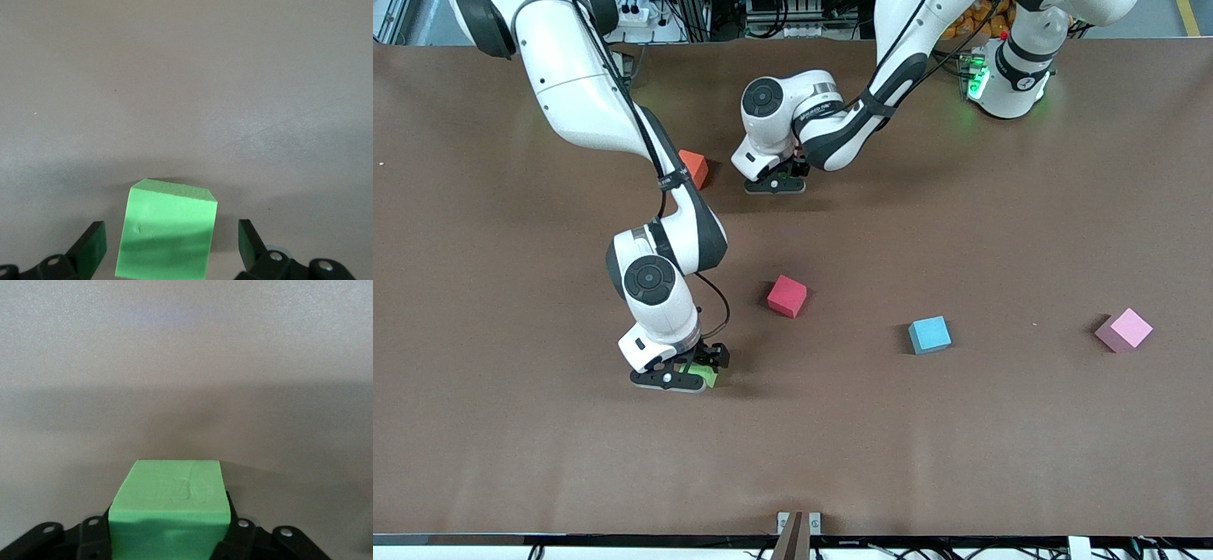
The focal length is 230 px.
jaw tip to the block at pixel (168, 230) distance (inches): 0.8
